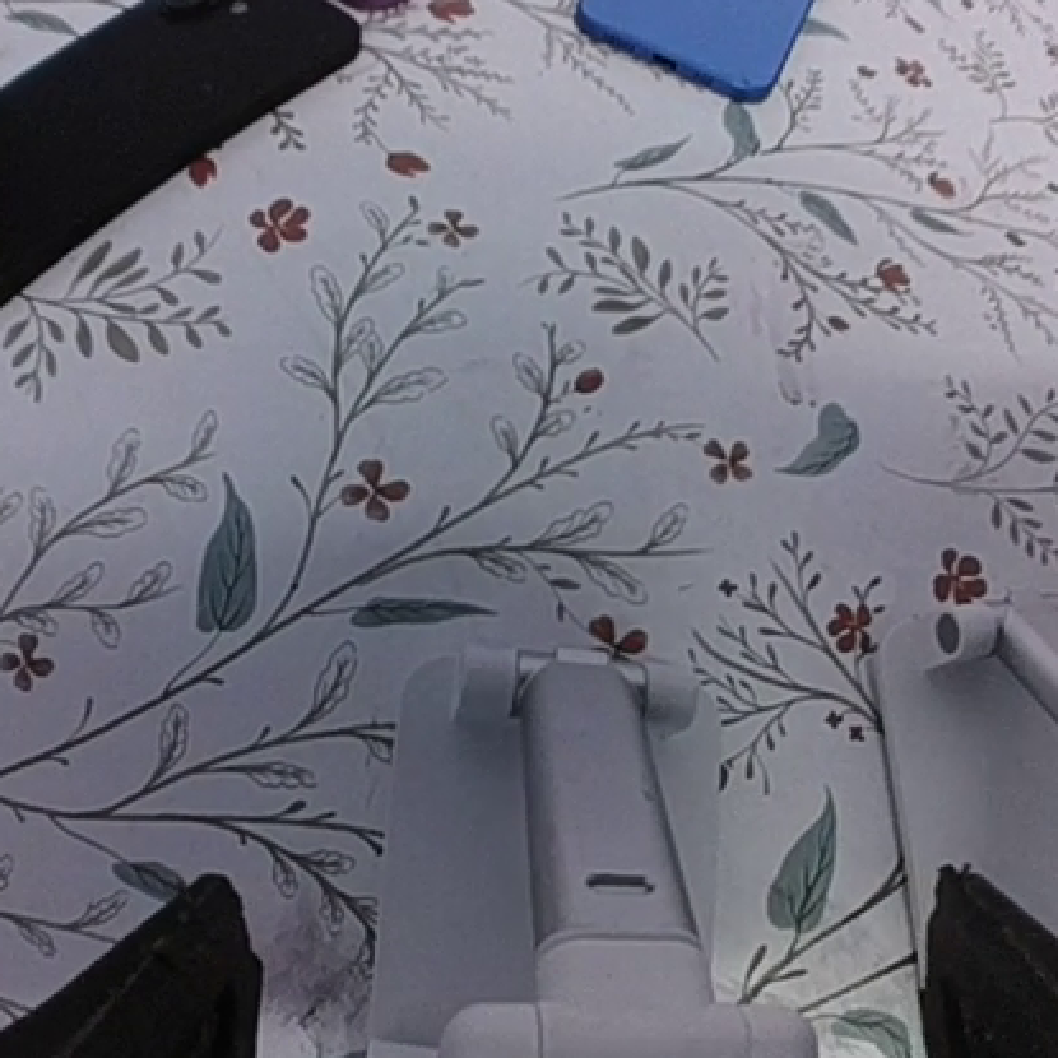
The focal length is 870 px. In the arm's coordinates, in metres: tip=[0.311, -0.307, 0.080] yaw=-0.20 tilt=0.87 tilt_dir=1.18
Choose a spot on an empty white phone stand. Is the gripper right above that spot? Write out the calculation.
Empty white phone stand: pixel (574, 842)
Where the gripper would land: (588, 932)
Offset right in the picture ≈ 0.001 m
Offset up in the picture ≈ 0.011 m
Picture right, in the arm's axes = (cos(yaw), sin(yaw)) = (cos(-0.20), sin(-0.20)) = (0.980, -0.199)
Picture up, in the arm's axes = (-sin(yaw), cos(yaw)) = (0.199, 0.980)
Move = offset right * picture right + offset up * picture up = 0.001 * (0.980, -0.199) + 0.011 * (0.199, 0.980) = (0.003, 0.011) m
Goal = tip + move = (0.311, -0.307) + (0.003, 0.011) = (0.314, -0.296) m
Length of the move = sqrt(0.003^2 + 0.011^2) = 0.011 m
Lined up (within 0.02 m)? 0.011 < 0.02, so yes
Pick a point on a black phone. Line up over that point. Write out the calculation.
Black phone: pixel (110, 110)
Where the gripper would land: (588, 932)
Offset right in the picture ≈ -0.125 m
Offset up in the picture ≈ 0.193 m
Picture right, in the arm's axes = (cos(yaw), sin(yaw)) = (cos(-0.20), sin(-0.20)) = (0.980, -0.199)
Picture up, in the arm's axes = (-sin(yaw), cos(yaw)) = (0.199, 0.980)
Move = offset right * picture right + offset up * picture up = -0.125 * (0.980, -0.199) + 0.193 * (0.199, 0.980) = (-0.084, 0.214) m
Goal = tip + move = (0.311, -0.307) + (-0.084, 0.214) = (0.227, -0.093) m
Length of the move = sqrt((-0.084)^2 + 0.214^2) = 0.230 m
Already lined up (within 0.02 m)? 0.230 >= 0.02, so no
